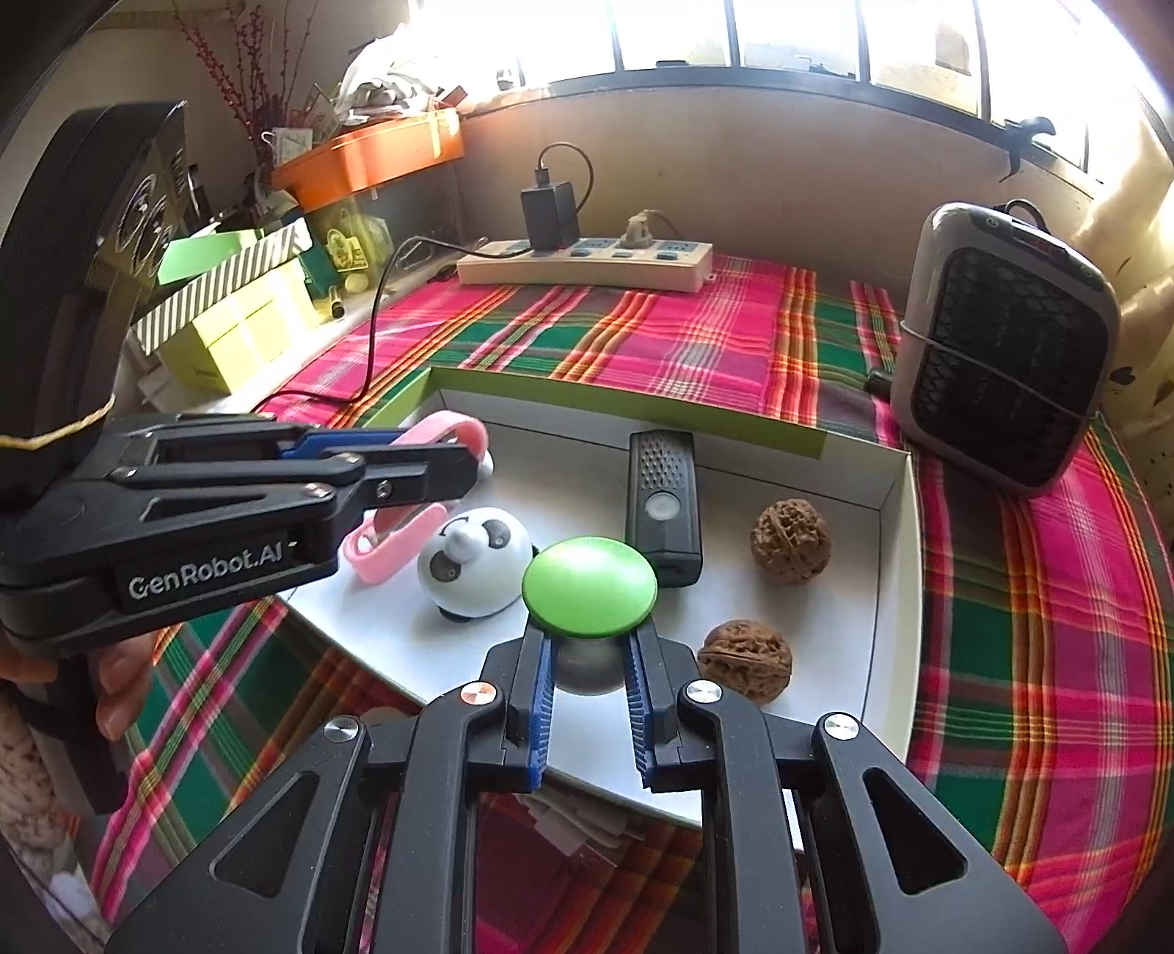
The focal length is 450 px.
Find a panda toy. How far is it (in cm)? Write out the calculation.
Position in the image: (475, 562)
Opposite edges: (426, 590), (530, 538)
Size in pixels = √((530 - 426)² + (590 - 538)²) = 116 px
True size ≈ 4.4 cm
Distance from the camera = focal length × true size / size in pixels = 450 × 4.4 / 116 = 17.1 cm
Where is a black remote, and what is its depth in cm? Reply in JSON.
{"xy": [662, 500], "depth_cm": 16.2}
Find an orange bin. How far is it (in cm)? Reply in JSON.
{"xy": [367, 158], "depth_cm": 36.1}
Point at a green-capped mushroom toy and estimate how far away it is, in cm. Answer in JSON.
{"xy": [589, 585], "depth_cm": 10.7}
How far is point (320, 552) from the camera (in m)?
0.082
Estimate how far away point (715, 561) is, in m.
0.166
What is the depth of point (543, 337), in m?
0.312
